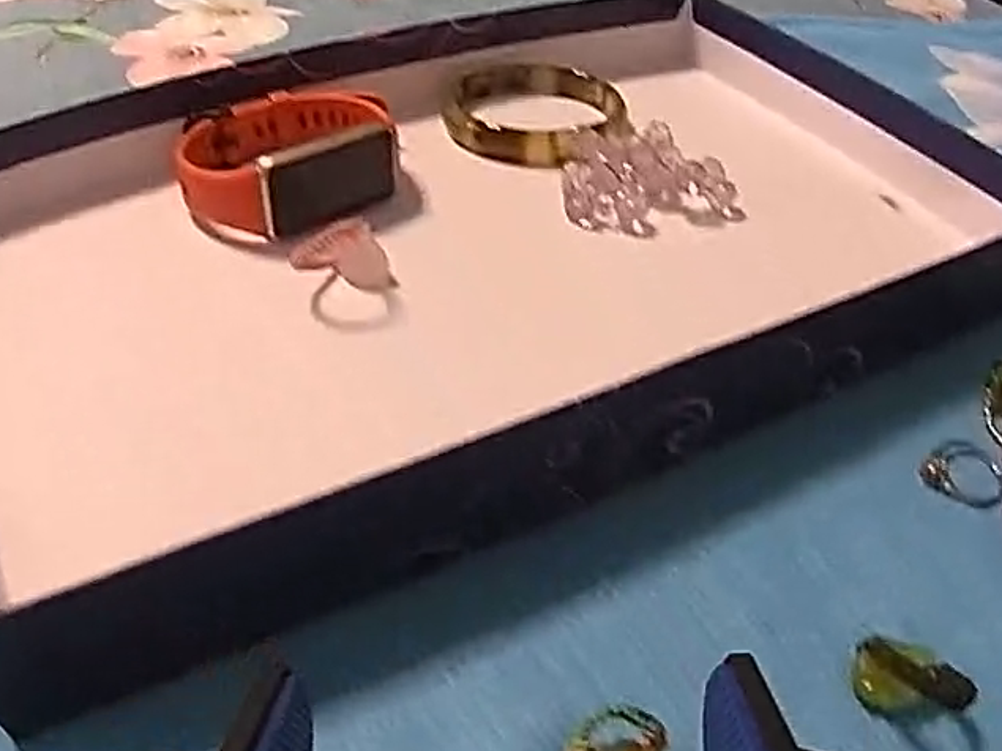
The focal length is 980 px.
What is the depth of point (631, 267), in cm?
25.9
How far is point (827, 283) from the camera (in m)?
0.259
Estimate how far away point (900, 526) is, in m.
0.195
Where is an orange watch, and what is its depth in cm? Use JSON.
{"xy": [287, 161], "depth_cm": 24.6}
